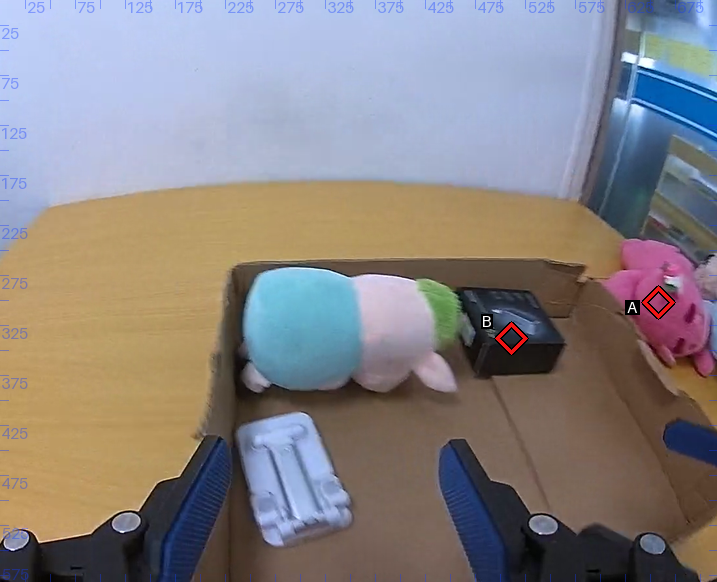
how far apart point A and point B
~26.8 cm
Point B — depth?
~37.9 cm
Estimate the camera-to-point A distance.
~43.9 cm
